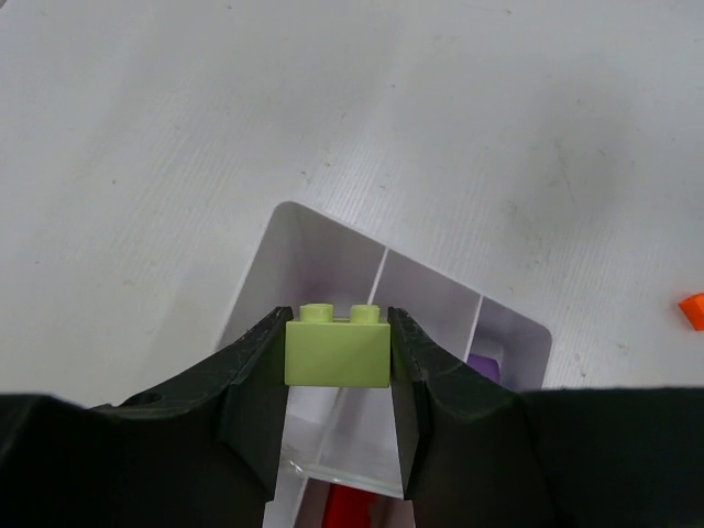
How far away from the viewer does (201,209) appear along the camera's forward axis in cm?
30.9

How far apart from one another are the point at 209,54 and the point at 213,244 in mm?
160

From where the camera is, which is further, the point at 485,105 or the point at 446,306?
the point at 485,105

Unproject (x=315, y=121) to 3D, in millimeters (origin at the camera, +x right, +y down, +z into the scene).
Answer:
(-31, -114, 328)

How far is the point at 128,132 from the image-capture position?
32.2 centimetres

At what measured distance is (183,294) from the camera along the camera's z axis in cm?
29.3

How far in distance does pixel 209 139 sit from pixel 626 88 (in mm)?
332

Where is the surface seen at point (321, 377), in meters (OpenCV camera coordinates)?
(-0.010, 0.032, 0.129)

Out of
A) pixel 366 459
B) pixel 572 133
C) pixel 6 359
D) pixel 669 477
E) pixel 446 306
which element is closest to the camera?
pixel 669 477

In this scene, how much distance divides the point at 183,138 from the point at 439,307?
228 mm

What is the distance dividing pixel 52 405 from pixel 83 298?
0.299 metres

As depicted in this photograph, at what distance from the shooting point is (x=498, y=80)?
1.120ft

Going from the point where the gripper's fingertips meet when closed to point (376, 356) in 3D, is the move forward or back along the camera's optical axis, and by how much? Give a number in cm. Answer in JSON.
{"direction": "back", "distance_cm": 2.1}

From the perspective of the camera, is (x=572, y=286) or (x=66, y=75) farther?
(x=66, y=75)

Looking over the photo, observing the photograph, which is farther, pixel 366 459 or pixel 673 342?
pixel 673 342

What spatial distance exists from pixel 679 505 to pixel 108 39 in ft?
1.418

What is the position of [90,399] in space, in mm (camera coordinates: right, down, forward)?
(-170, 84, 275)

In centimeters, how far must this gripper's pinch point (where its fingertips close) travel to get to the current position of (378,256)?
5.5

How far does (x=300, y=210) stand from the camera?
173mm

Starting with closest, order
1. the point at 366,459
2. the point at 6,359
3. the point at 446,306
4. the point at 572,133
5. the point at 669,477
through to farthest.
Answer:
the point at 669,477 → the point at 366,459 → the point at 446,306 → the point at 6,359 → the point at 572,133

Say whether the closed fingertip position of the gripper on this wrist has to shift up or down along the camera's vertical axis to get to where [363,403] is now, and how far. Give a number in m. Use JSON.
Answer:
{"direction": "down", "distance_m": 0.069}

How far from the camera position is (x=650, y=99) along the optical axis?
1.118 ft

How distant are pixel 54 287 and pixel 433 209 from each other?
0.886ft

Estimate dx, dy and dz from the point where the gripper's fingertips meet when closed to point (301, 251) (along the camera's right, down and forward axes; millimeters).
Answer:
(-21, -26, 65)

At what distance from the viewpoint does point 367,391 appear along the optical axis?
27.9 cm

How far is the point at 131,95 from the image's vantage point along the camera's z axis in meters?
0.330

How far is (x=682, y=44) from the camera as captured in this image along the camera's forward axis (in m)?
0.355
